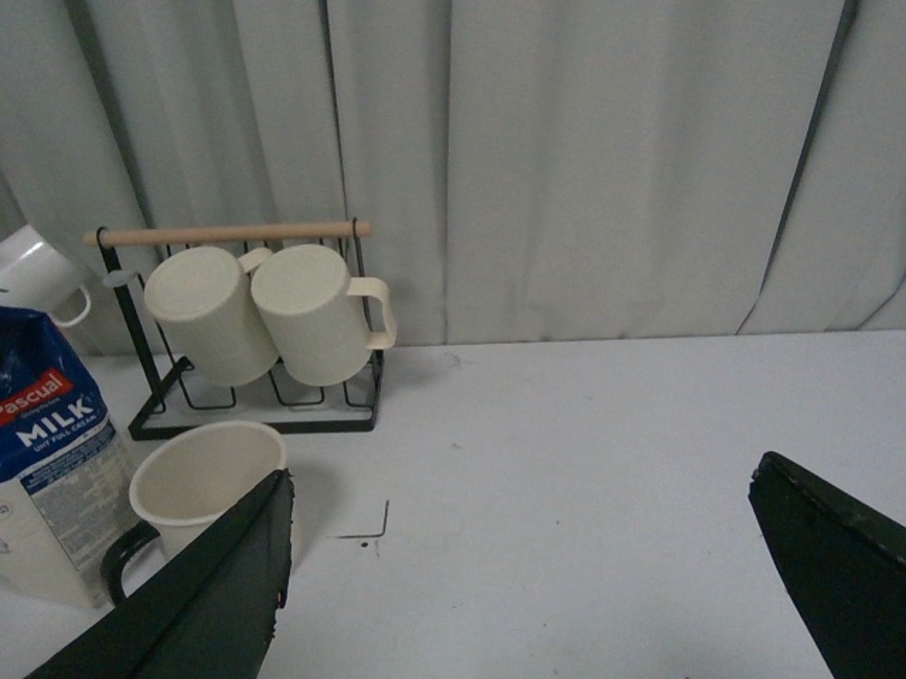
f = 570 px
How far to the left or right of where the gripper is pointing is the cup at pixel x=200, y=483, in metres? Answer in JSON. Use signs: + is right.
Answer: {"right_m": -0.189}
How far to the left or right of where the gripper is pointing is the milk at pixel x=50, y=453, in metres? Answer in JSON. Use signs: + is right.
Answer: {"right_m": -0.242}
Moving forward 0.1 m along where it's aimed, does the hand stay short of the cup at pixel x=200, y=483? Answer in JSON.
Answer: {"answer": true}
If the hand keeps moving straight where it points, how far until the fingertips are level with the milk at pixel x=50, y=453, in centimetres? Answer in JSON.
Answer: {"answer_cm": 17.2}
